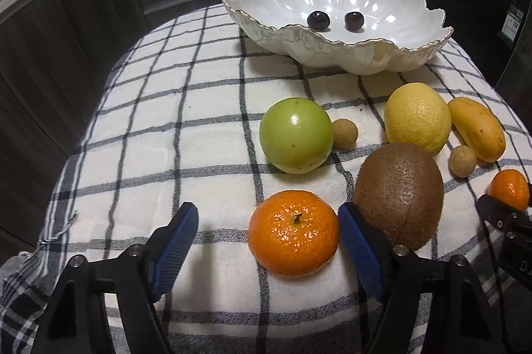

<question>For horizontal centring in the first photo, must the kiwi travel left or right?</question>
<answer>left</answer>
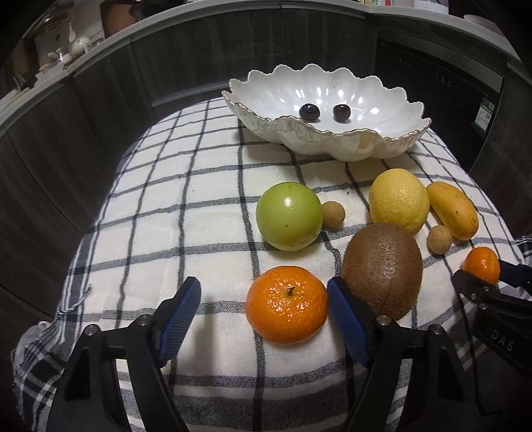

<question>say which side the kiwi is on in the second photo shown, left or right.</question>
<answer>right</answer>
